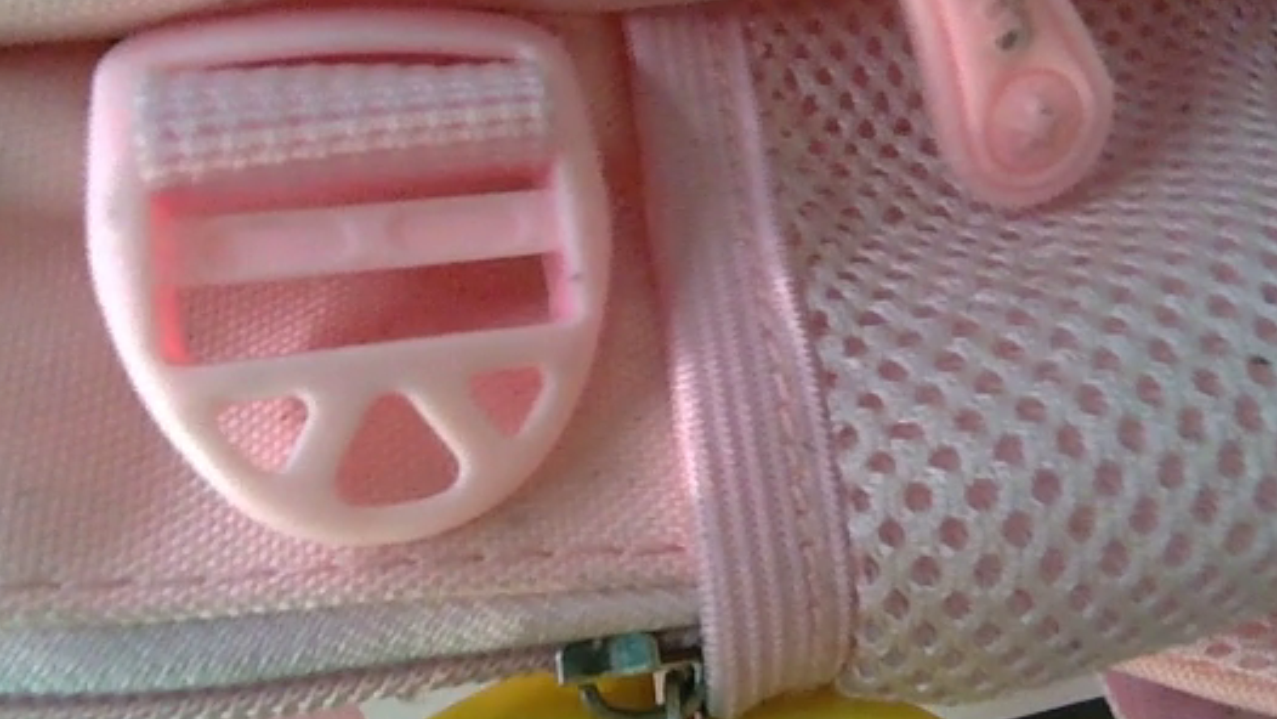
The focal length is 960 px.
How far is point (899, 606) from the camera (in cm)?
6.9
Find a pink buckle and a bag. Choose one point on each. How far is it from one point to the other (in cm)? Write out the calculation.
Pink buckle: at (474, 176), depth ≈ 6.5 cm
Bag: at (889, 433), depth ≈ 7.1 cm
Gap in the image plane ≈ 3.5 cm
Depth gap = 7.1 - 6.5 = 0.6 cm
Straight-line distance = sqrt(gap in the image plane^2 + depth gap^2) = sqrt(3.5^2 + 0.6^2) = 3.6 cm
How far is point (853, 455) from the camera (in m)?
0.07
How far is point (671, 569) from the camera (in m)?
0.07
